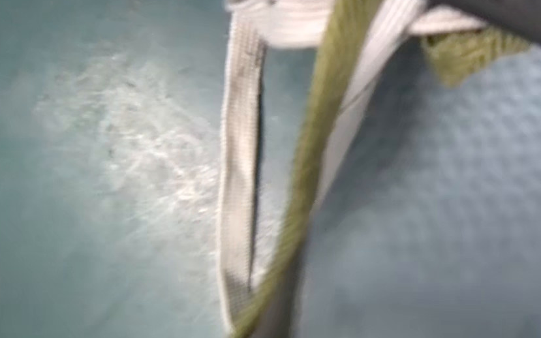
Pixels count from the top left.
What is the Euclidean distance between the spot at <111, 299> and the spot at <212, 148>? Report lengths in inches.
2.6
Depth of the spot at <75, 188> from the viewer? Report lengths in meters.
0.187
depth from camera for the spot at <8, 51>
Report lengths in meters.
0.184
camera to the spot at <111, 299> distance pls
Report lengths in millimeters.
192
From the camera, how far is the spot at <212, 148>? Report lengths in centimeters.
17.2
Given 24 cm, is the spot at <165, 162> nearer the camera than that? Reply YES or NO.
YES
